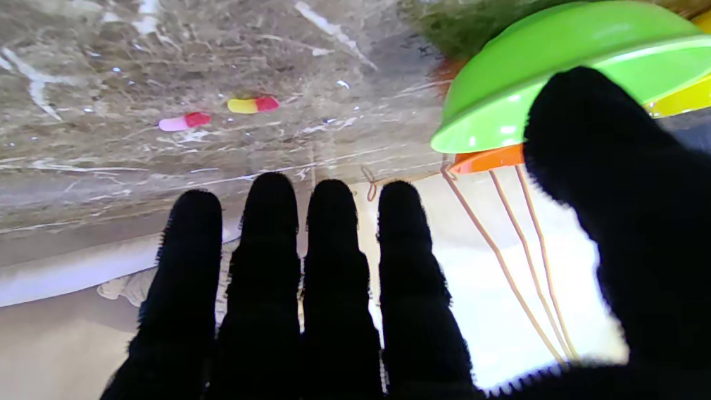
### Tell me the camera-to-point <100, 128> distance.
roughly 21.0cm

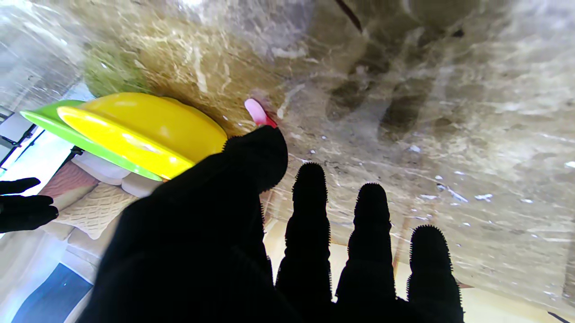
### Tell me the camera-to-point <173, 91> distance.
roughly 18.0cm

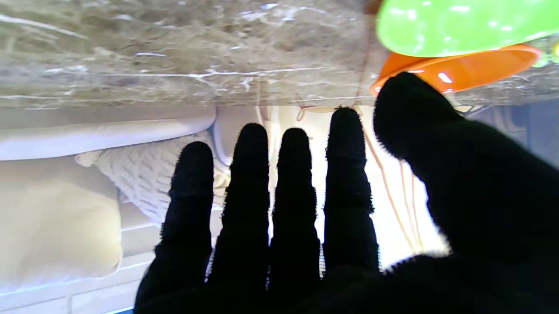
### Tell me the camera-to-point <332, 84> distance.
roughly 37.7cm

